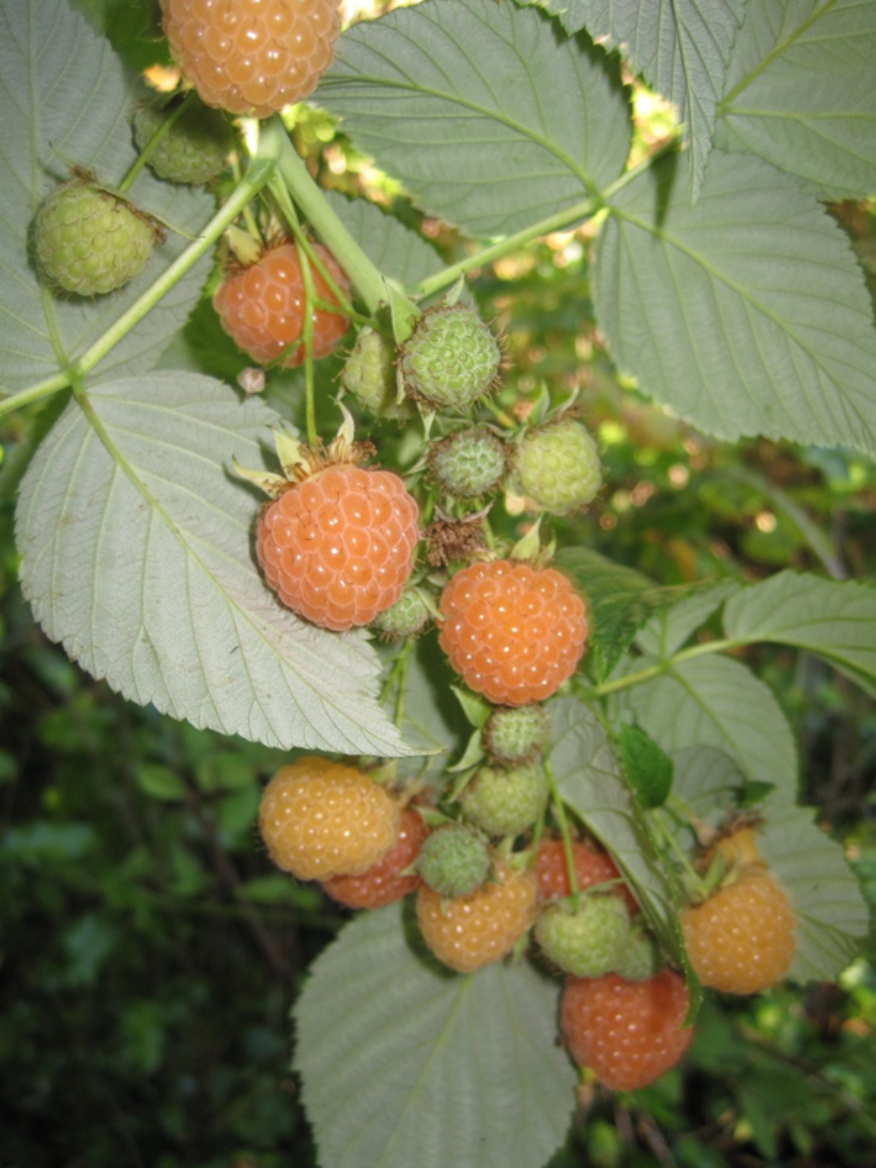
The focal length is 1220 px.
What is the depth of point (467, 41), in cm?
15.0
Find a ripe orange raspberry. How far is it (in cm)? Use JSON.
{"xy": [339, 545], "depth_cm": 13.6}
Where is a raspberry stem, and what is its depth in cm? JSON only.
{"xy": [329, 225], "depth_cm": 15.0}
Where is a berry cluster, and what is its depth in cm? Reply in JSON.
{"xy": [400, 599], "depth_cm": 14.8}
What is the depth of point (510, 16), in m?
0.149
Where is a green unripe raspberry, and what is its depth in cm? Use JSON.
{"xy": [91, 240], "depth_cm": 13.4}
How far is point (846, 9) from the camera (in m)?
0.149
